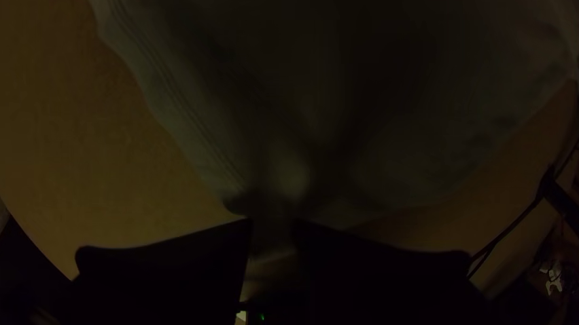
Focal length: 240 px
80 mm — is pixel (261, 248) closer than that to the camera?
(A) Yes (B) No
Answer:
(B) No
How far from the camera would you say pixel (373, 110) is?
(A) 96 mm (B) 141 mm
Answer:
(A) 96 mm
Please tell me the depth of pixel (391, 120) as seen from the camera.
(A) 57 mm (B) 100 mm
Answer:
(B) 100 mm
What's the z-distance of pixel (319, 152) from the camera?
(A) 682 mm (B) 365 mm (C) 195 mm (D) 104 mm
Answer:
(D) 104 mm
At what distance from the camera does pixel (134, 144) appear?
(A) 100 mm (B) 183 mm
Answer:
(A) 100 mm
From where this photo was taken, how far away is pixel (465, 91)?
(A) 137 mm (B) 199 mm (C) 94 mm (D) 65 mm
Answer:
(C) 94 mm
